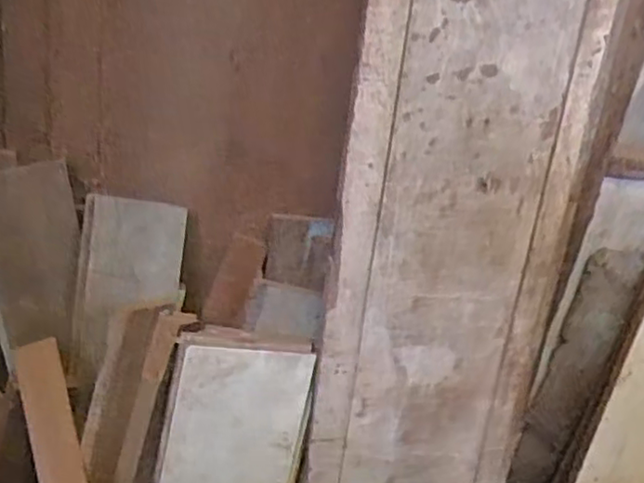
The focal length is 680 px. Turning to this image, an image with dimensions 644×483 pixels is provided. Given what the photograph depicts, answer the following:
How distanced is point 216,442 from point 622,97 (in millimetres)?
906

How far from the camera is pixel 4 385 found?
118.6 centimetres

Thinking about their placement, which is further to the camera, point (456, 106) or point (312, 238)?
point (312, 238)

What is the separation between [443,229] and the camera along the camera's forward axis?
110.7 centimetres

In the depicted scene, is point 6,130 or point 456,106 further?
point 6,130

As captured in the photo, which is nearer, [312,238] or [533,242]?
[533,242]

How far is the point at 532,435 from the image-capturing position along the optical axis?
58.44 inches

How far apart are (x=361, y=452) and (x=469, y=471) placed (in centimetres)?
21.6

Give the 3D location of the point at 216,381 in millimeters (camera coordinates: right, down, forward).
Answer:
(-182, 240, 1154)

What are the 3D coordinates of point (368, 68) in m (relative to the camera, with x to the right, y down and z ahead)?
(0.069, -0.258, 1.011)

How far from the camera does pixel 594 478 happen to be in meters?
1.266

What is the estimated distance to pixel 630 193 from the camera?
50.37 inches

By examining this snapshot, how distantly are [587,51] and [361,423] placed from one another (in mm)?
724

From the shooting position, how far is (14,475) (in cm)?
119.1

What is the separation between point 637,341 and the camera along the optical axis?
118.0 cm

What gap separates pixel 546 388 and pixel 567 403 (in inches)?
2.24

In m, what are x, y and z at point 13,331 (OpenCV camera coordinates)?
(-0.539, 0.157, 1.155)

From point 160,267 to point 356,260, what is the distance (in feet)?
1.195

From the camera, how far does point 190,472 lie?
118.5cm

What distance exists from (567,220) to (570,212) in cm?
1.5

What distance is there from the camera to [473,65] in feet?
3.319
